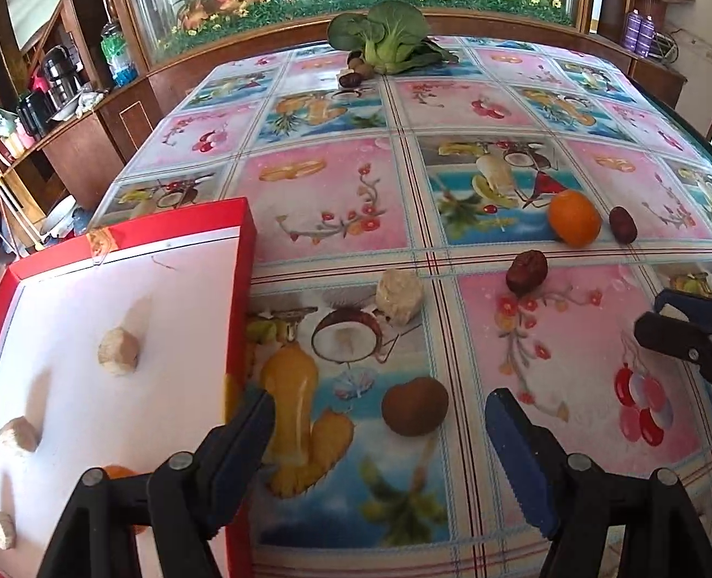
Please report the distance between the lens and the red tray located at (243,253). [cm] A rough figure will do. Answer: 17 centimeters
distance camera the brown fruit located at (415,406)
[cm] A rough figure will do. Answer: 12 centimeters
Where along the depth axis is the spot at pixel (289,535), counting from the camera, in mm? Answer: 107 millimeters
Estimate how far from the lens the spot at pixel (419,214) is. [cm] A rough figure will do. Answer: 20 centimeters
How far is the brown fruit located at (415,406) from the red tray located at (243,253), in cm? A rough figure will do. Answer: 12 centimeters
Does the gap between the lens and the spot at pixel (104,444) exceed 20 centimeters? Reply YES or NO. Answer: NO
